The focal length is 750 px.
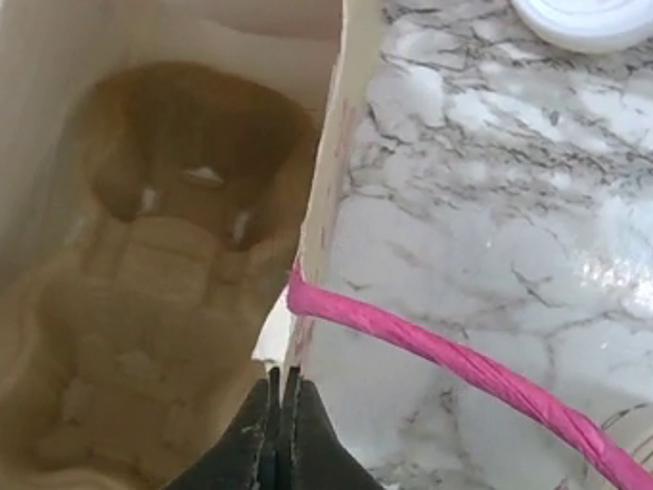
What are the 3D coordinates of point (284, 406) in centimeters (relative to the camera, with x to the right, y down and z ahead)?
(-0.7, 2.7, 12.6)

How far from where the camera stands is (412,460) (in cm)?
37.8

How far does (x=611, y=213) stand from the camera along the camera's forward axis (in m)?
0.372

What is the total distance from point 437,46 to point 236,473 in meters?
0.335

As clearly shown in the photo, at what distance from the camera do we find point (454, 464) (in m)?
0.375

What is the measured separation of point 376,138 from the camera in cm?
39.5

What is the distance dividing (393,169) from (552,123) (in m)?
0.082

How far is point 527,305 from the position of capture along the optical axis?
37.5cm

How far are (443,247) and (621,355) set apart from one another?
0.333 feet

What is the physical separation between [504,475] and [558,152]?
164 mm

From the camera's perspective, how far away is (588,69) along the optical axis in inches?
14.96

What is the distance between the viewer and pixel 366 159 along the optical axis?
39.5 cm

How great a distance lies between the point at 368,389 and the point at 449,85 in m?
0.161

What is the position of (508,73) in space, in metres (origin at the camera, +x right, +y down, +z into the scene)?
(0.092, -0.086, 0.387)

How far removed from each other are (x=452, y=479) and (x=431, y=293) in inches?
3.73

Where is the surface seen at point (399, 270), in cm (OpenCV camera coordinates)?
(3.7, 1.4, 38.8)

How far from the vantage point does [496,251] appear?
14.97 inches

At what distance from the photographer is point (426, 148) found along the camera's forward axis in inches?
15.39
